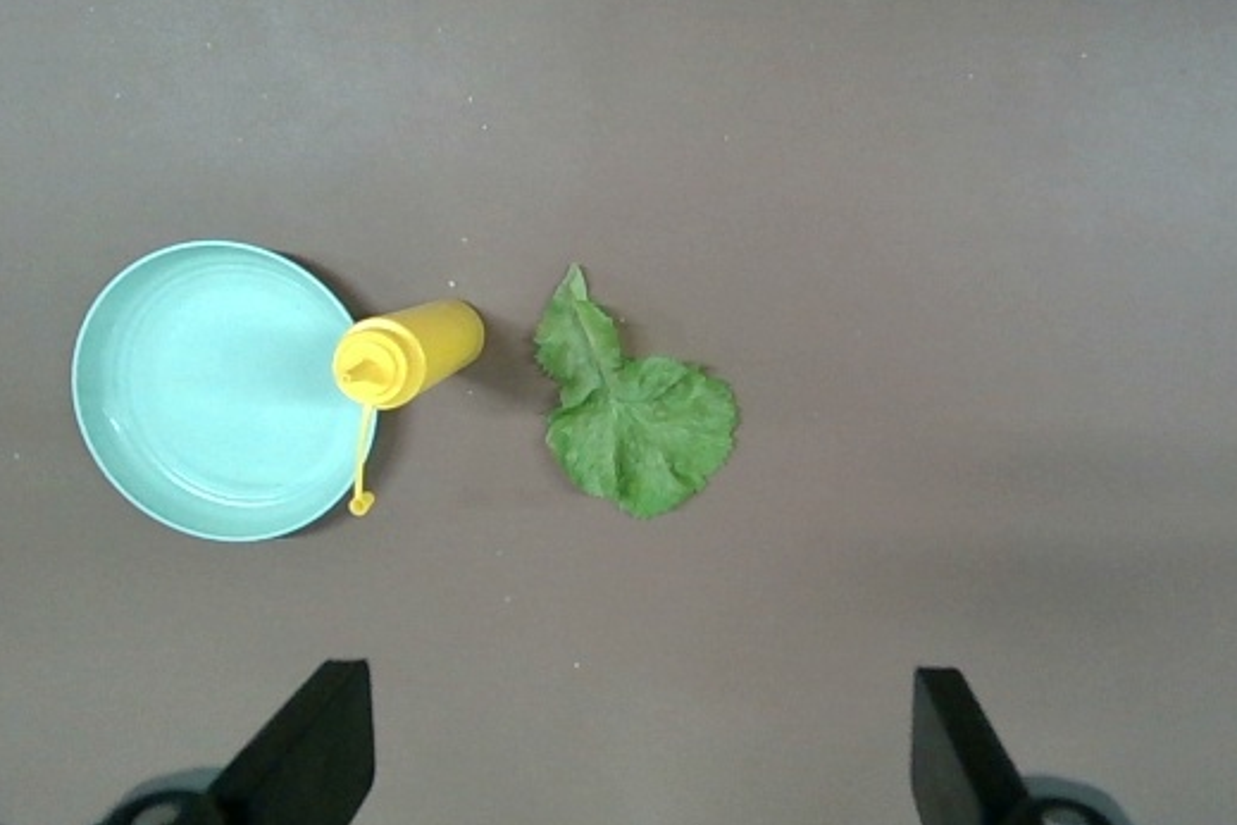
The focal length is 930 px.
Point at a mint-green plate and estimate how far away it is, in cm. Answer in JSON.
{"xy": [215, 418], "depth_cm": 61.5}
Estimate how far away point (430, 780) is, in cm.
66.2
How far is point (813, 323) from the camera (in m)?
0.61
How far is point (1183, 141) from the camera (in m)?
0.59
